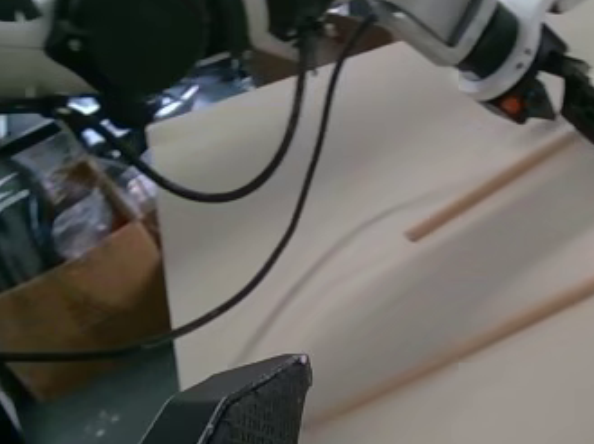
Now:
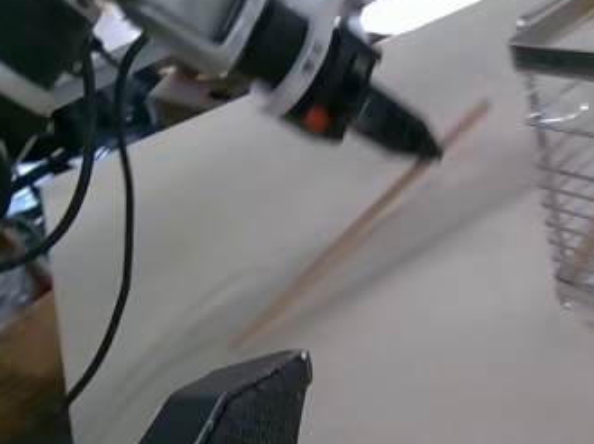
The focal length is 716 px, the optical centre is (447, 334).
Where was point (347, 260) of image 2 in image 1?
[442, 237]
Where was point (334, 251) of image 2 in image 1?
[431, 226]
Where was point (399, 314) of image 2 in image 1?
[491, 296]
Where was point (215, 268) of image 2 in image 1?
[315, 229]
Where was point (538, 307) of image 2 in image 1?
out of view
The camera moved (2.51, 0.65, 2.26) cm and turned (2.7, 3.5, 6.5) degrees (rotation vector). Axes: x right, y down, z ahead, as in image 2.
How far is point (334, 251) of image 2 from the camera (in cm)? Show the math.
Same point in image 1: (431, 226)
Lens distortion: small
With the camera's turn undone = (431, 226) rotated by (-2.7, -3.5, -6.5) degrees = (377, 265)
Shift in x = 377 - 334 = 43 px
Pixels from centre = 377 - 447 = -70 px
Depth = (focal length * move right - pixels from centre * move ahead) / shift = (716 * 2.51 - (-70) * 2.26) / 43 = (1797.16 - (-158.2)) / 43 = 1955.36 / 43 = 45.5 cm
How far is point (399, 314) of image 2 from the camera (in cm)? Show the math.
Same point in image 1: (491, 296)
Lens distortion: small
With the camera's turn undone = (491, 296) rotated by (-2.7, -3.5, -6.5) degrees = (445, 328)
Shift in x = 445 - 399 = 46 px
Pixels from centre = 445 - 447 = -2 px
Depth = (focal length * move right - pixels from centre * move ahead) / shift = (716 * 2.51 - (-2) * 2.26) / 46 = (1797.16 - (-4.52)) / 46 = 1801.68 / 46 = 39.2 cm
